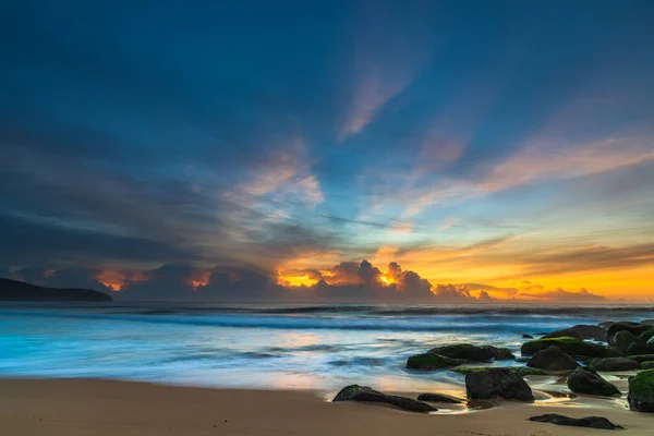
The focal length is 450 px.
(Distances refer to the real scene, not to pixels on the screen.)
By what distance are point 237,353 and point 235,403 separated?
11483 millimetres

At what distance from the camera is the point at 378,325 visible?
4619 cm

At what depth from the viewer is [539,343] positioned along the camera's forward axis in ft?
63.0

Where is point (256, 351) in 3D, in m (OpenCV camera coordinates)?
(-3.33, 6.32, 21.52)

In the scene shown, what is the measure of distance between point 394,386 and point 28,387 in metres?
9.11

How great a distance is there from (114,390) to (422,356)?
965cm

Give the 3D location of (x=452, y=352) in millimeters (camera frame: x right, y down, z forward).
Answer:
(4921, 5262, 17781)

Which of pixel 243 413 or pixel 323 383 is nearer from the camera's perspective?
pixel 243 413

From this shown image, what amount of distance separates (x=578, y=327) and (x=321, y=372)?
23120 mm

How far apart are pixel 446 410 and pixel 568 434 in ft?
8.23

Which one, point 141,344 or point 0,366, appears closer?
point 0,366

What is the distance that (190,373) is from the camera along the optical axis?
1416 cm

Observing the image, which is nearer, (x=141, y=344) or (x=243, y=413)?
(x=243, y=413)

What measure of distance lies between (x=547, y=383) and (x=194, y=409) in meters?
9.46

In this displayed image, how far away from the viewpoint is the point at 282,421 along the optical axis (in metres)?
7.70

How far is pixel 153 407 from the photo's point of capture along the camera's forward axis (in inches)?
344

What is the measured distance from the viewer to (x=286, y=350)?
73.2 ft

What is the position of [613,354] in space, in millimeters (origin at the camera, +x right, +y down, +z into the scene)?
(11421, 5460, 18156)

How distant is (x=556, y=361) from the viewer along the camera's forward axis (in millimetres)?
14805

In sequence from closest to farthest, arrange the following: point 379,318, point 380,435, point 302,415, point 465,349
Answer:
point 380,435
point 302,415
point 465,349
point 379,318

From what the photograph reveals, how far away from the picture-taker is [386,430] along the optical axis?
701 centimetres

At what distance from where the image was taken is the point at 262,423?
7.48m

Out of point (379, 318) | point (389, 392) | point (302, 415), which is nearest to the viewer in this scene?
point (302, 415)
